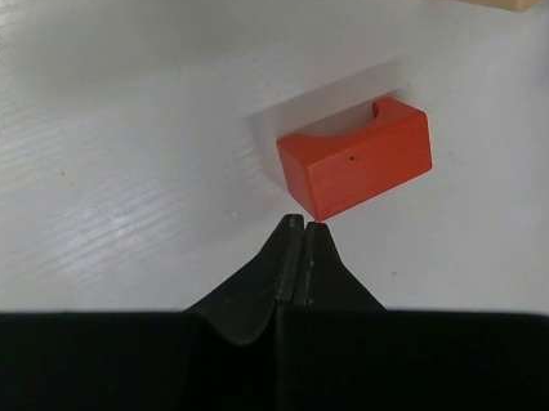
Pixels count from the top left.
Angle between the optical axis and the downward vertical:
34 degrees
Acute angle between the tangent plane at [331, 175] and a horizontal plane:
1 degree
